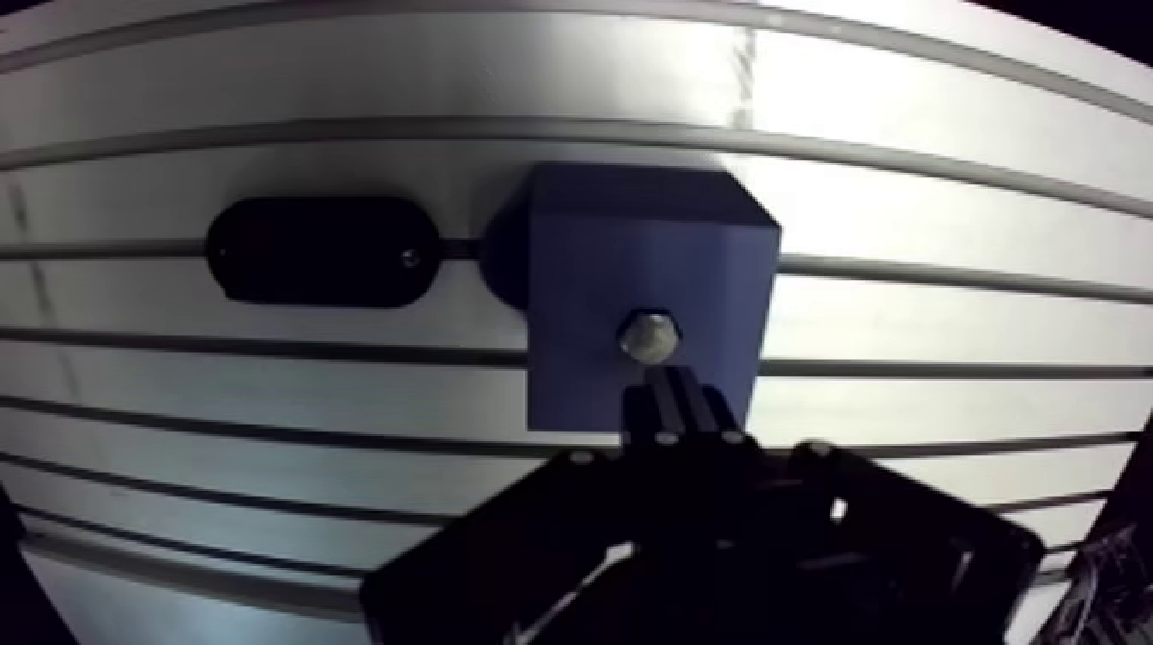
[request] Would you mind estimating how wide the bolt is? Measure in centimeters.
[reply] 1.8cm.
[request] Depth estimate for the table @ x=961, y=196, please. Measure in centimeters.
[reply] 24.5cm.
